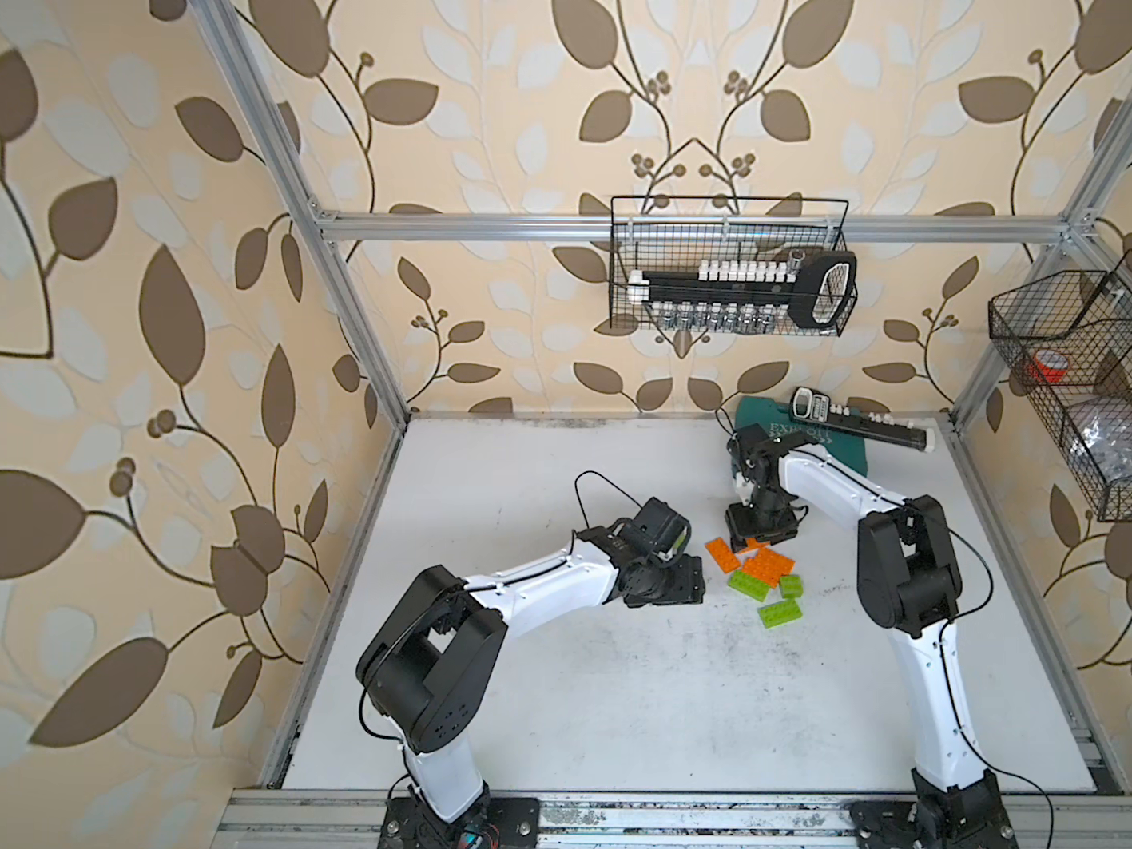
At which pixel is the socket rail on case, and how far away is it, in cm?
(807, 404), 116.1 cm
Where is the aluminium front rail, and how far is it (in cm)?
(764, 834), 76.4 cm
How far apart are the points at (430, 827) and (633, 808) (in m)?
0.25
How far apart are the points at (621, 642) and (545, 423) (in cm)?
50.2
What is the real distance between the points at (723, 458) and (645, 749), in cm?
54.9
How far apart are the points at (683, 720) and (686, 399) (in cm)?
64.4
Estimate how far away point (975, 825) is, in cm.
66.4
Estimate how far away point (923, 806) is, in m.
0.67
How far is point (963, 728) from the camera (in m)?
0.64
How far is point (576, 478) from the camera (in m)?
0.80
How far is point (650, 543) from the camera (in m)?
0.71
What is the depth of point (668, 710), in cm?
85.9
